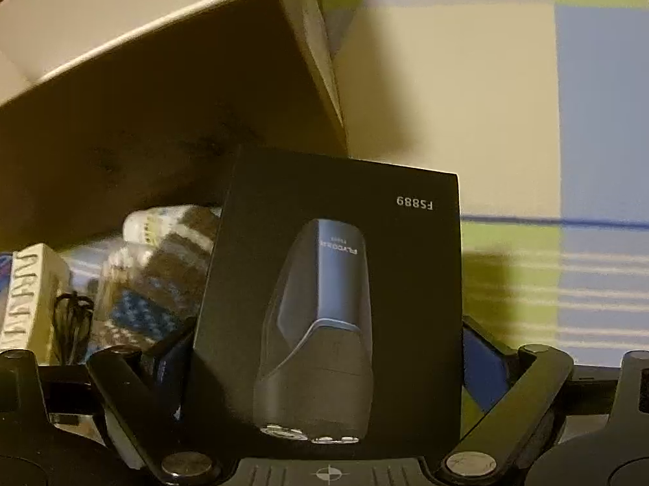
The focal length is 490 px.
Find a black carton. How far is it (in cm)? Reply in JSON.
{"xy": [327, 348], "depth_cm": 11.2}
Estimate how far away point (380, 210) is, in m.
0.138
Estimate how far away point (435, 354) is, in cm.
11.9
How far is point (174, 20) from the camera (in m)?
0.180
